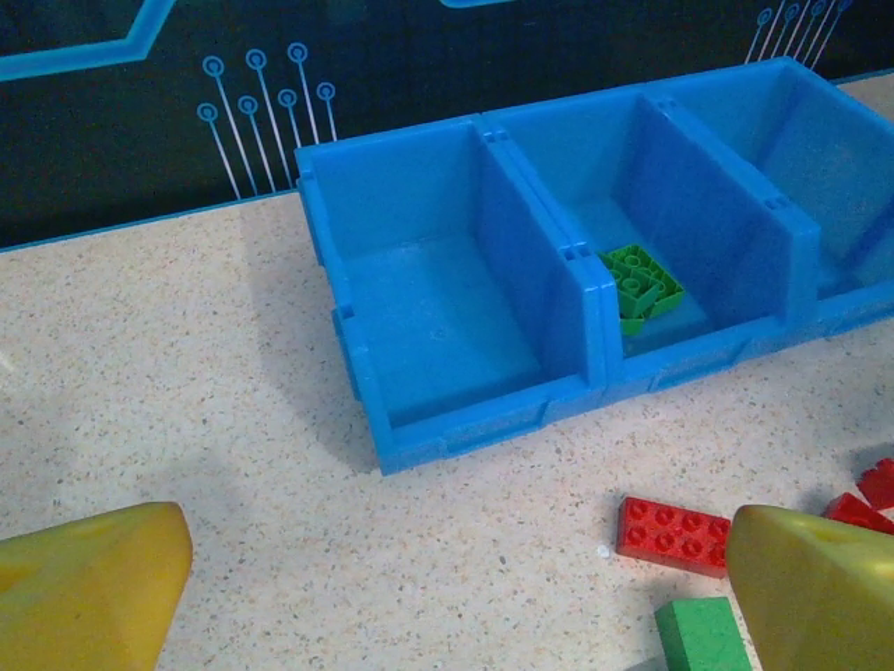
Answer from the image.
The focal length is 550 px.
Q1. For a robot that picked up the green brick at (696,628), which way would it carry it to reach the blue tray at (461,231), left or right in the frame?
A1. Left.

Q2. Along the gripper's pointing axis, does a displacement of 10 inches bring the fingertips beyond the plane level with the green brick at (696,628)? Yes or no?
A2. Yes.

Q3. Please indicate whether the gripper jaws are to the right or left of the red lego at (662,534) in the image.
A3. Left.

Q4. Suppose the red lego at (662,534) doesn't move. Would the blue tray at (461,231) have to travel farther from the camera or closer to the camera to reach it?
A4. Closer.

Q5. Determine whether the blue tray at (461,231) is down or up from the green brick at (696,628) in the image.
A5. Up.

Q6. Looking at the frame, which way is the blue tray at (461,231) from the red lego at (662,534), up or down?
A6. Up.

